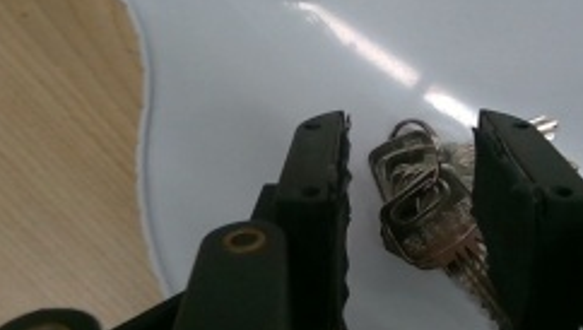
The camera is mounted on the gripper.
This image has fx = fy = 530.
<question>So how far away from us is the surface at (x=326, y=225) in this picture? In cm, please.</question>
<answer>about 7.6 cm</answer>
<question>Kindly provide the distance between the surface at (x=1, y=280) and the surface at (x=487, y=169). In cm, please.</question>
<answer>about 15.8 cm</answer>
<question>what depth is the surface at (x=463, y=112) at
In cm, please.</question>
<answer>about 14.2 cm</answer>
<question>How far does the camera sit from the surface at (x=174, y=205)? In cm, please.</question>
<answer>about 15.6 cm</answer>
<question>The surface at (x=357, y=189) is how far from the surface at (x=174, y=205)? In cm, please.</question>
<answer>about 5.2 cm</answer>
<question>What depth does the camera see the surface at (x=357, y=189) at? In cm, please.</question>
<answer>about 14.7 cm</answer>
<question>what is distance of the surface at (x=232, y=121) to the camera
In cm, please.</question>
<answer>about 15.4 cm</answer>
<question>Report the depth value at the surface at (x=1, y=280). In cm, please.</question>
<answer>about 18.1 cm</answer>
